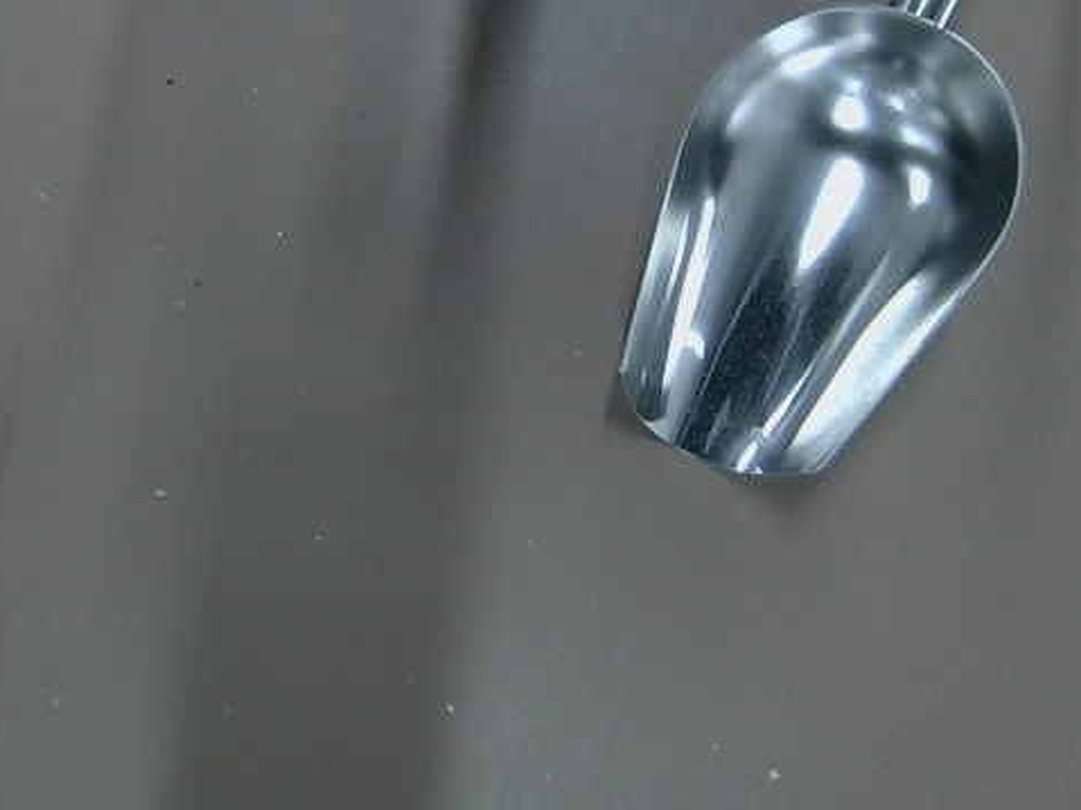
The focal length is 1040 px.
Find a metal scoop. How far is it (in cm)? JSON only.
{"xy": [822, 240], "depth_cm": 32.2}
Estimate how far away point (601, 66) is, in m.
0.36
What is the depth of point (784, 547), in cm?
33.8
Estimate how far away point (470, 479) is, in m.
0.35
